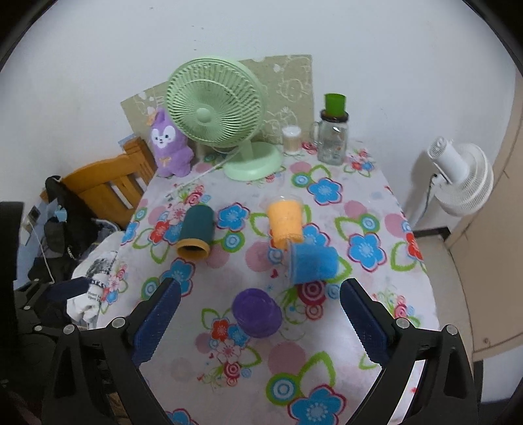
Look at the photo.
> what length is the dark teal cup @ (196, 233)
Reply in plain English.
The true length of the dark teal cup @ (196, 233), not its pixel size, is 119 mm.
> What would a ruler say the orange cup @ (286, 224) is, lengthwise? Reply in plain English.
Taking its longest dimension, the orange cup @ (286, 224) measures about 89 mm.
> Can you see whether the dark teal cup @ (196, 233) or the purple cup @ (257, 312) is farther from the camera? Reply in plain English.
Checking the dark teal cup @ (196, 233) against the purple cup @ (257, 312), the farther from the camera turns out to be the dark teal cup.
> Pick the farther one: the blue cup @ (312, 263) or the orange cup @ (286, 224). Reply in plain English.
Of the blue cup @ (312, 263) and the orange cup @ (286, 224), the more distant from the viewpoint is the orange cup.
